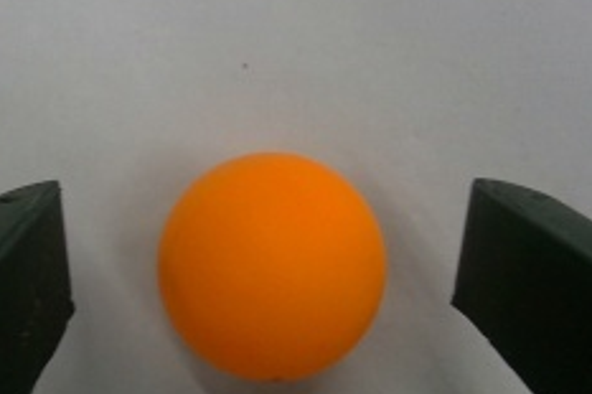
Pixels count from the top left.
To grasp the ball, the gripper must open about 0.039m.
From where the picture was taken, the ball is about 0.087m away.
